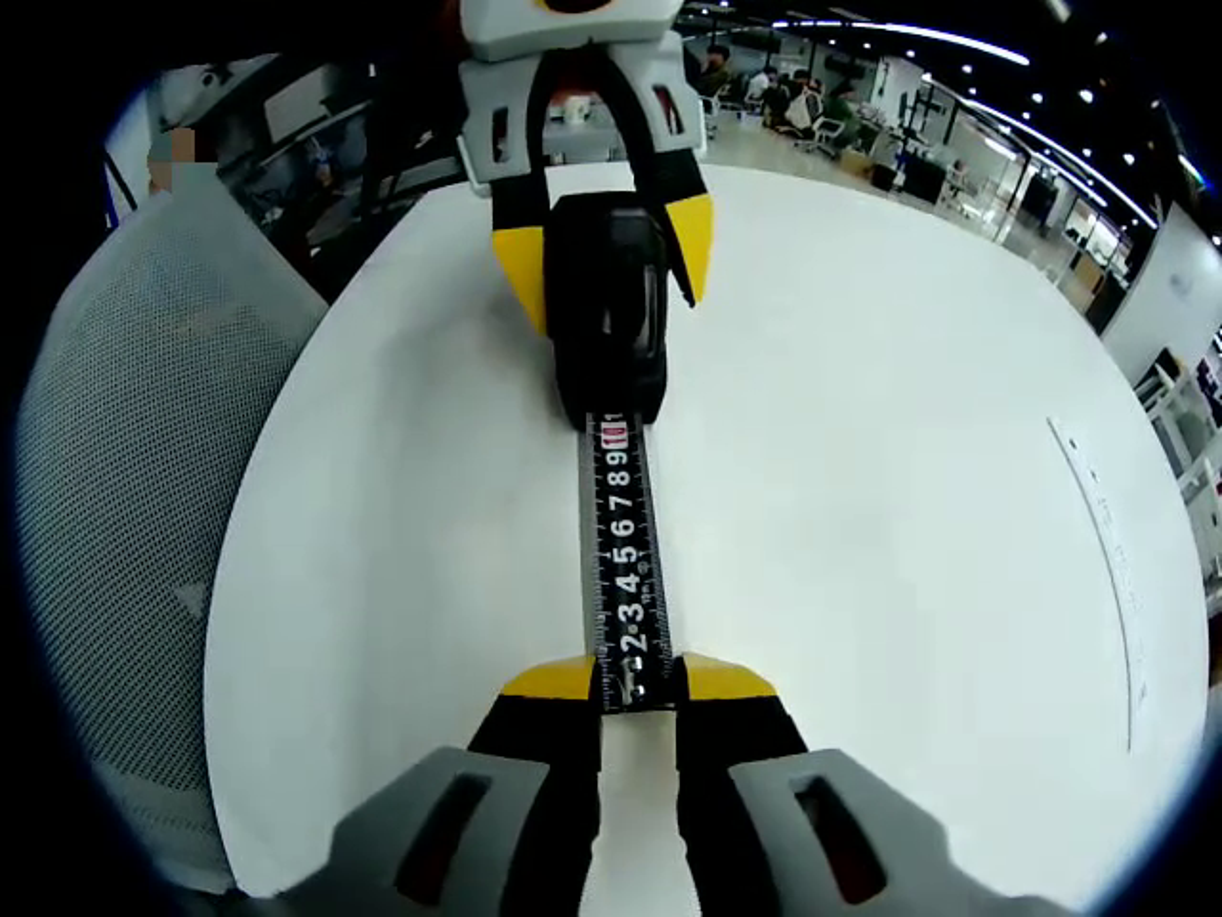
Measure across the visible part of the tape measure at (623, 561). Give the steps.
Actual size ≈ 2.3 cm
Edges: (591, 565), (660, 557)
Apparent size = √((660 - 591)² + (565 - 557)²) = 69 px
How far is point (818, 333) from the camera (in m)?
0.220
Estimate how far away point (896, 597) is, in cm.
13.6
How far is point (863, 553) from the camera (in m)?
0.147
